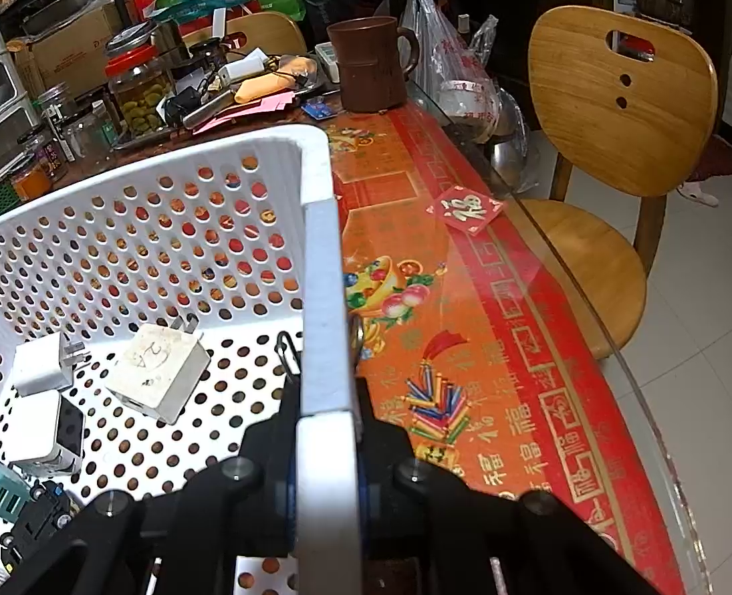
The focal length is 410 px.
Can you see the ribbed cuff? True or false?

False.

Who's closer to the camera, the surface at (237, 468) or the brown mug?

The surface at (237, 468).

Work out whether the surface at (60, 448) or the wooden chair at pixel (614, 103) is the more distant one.

The wooden chair at pixel (614, 103).

